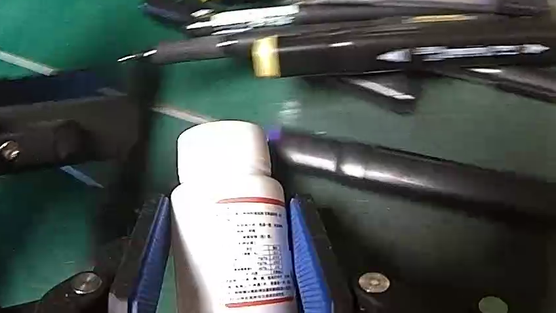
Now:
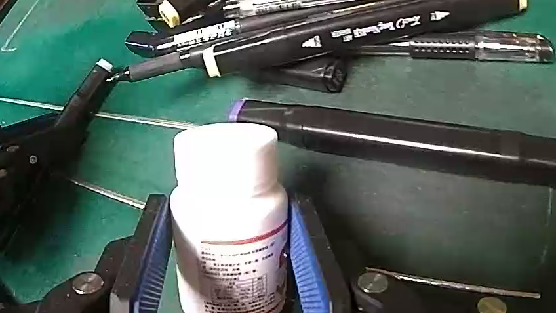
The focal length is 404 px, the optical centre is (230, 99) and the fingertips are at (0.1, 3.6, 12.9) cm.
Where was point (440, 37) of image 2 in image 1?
[522, 70]
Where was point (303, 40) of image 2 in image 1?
[383, 50]
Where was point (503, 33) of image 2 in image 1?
out of view
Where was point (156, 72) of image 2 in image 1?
[189, 57]
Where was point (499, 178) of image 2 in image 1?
out of view
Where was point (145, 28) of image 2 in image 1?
out of view
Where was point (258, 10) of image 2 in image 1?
out of view
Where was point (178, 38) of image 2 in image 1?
[218, 17]
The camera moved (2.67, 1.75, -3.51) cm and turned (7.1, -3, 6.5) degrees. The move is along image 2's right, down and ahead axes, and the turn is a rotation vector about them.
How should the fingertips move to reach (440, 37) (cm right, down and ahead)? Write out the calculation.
Same point in image 1: (522, 70)
Lens distortion: too large to triangulate
Depth: about 15.0 cm
Right of the camera: about 8.8 cm
Down from the camera: about -2.6 cm
From the fingertips = (right, down, depth) - fingertips = (8.8, -2.6, 15.0) - (0.1, 3.6, 12.9) = (8.7, -6.2, 2.1) cm
Between the fingers? no
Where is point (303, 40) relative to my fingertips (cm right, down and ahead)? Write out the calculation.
Same point in image 1: (383, 50)
Lens distortion: small
Without the rotation = (383, 50) rotated by (-7.1, 3, -6.5) degrees = (402, 81)
Parallax in x = 402 - 303 = 99 px
Pixels from centre = 402 - 230 = 172 px
Depth = (focal length * move right - pixels from centre * move ahead) / parallax = (404 * 2.67 - 172 * (-3.51)) / 99 = (1078.68 - (-603.72)) / 99 = 1682.4 / 99 = 17.0 cm
Right of the camera = (x - centre x) * depth / focal length = (303 - 230) * 17.0 / 404 = 3.1 cm
Down from the camera = (y - centre y) * depth / focal length = (40 - 99) * 17.0 / 404 = -2.5 cm
From the fingertips = (right, down, depth) - fingertips = (3.1, -2.5, 17.0) - (0.1, 3.6, 12.9) = (3.0, -6.1, 4.1) cm
Between the fingers? no
